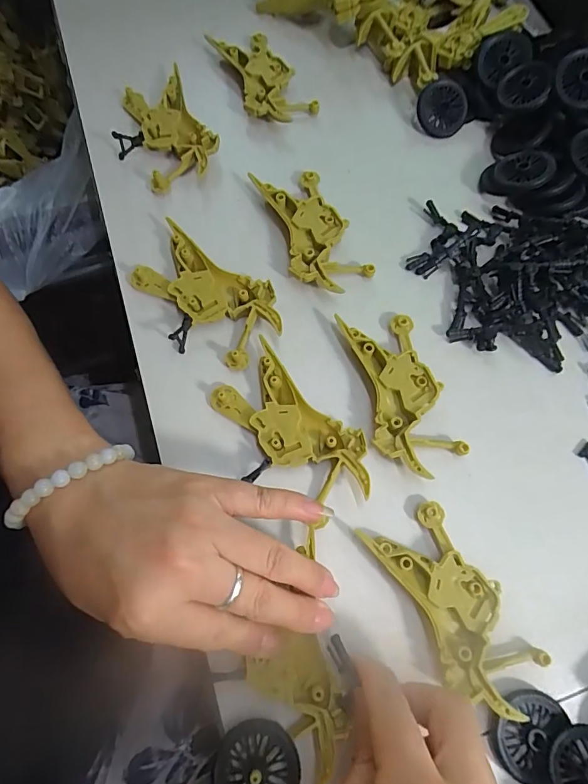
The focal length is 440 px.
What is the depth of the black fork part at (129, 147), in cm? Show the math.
Endpoints: (112, 136), (143, 136)
Actual span: about 2.2 cm
Apparent span = 143 - 112 = 31 px
Depth = focal length * actual span / apparent span = 440 * 2.2 / 31 = 31.2 cm
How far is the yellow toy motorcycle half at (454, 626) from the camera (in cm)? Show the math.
Endpoints: (391, 540), (520, 723)
Actual span: about 11.3 cm
Apparent span = sqrt((520 - 391)^2 + (723 - 540)^2) = 224 px
Depth = focal length * actual span / apparent span = 440 * 11.3 / 224 = 22.2 cm
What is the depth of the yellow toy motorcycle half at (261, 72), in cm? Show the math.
Endpoints: (205, 35), (318, 112)
Actual span: about 10.3 cm
Apparent span = sqrt((318 - 205)^2 + (112 - 35)^2) = 137 px
Depth = focal length * actual span / apparent span = 440 * 10.3 / 137 = 33.1 cm
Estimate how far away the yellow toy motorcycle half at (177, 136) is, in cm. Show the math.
Endpoints: (128, 87), (173, 182)
Actual span: about 7.5 cm
Apparent span = sqrt((173 - 128)^2 + (182 - 87)^2) = 105 px
Depth = focal length * actual span / apparent span = 440 * 7.5 / 105 = 31.4 cm
